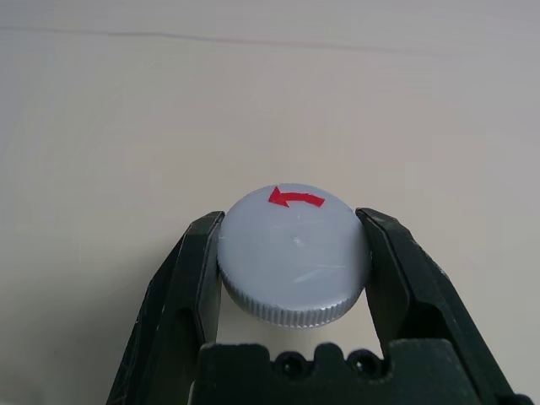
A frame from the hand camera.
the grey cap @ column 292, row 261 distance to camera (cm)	10
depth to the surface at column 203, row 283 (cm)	9
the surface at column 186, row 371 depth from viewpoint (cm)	8
